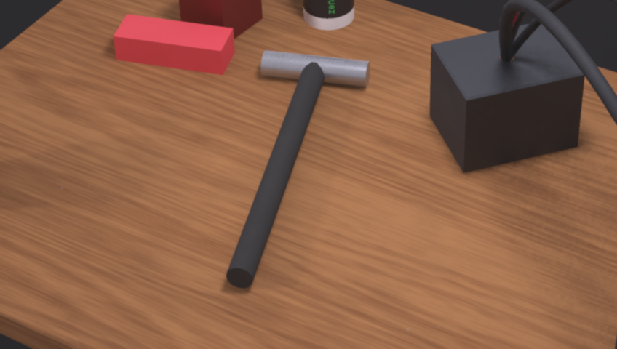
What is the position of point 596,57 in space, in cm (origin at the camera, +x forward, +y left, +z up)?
(277.3, -50.4, 20.4)

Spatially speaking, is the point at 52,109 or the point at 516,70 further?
the point at 52,109

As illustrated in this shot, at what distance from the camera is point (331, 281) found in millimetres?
1422

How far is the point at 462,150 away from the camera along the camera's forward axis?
4.970ft

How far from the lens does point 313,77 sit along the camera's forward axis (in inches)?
63.49

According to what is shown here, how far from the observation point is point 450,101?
4.976ft

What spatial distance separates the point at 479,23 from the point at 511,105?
1.393m

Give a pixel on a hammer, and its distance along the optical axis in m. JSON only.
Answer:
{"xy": [287, 146], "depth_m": 1.529}

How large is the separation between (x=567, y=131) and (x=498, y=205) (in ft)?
0.358

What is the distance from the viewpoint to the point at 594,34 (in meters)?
2.826

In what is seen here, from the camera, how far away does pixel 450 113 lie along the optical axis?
1.527 metres

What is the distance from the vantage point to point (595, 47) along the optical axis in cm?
279.6

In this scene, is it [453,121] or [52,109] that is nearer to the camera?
[453,121]

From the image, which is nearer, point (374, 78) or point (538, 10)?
point (538, 10)

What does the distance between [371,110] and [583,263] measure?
0.969 feet

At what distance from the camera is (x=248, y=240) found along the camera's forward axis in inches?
56.28

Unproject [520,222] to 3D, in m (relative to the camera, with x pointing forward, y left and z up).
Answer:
(1.474, -0.197, -0.044)

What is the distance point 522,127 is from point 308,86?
22.6cm
